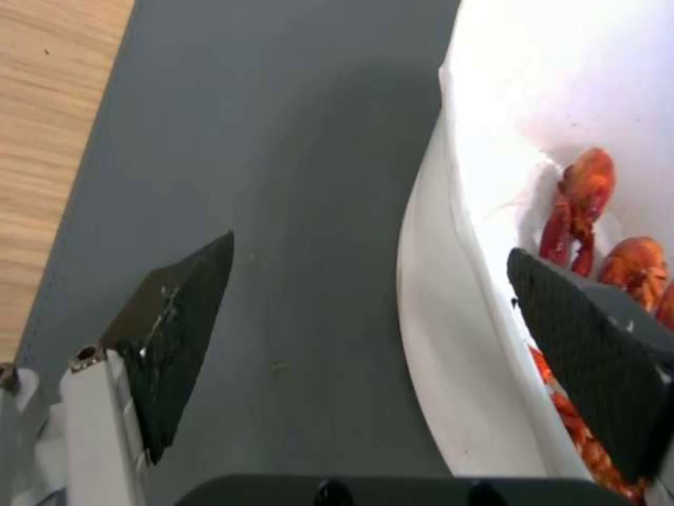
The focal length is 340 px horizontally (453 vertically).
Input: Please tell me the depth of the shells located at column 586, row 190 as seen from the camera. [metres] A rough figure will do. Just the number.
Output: 0.21
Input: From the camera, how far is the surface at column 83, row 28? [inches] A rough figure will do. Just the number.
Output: 7
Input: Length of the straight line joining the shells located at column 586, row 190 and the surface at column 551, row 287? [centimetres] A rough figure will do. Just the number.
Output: 14
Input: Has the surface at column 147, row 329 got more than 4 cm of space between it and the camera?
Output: yep
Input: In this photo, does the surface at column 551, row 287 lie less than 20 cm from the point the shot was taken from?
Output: yep
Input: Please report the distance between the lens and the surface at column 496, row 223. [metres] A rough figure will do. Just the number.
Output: 0.21
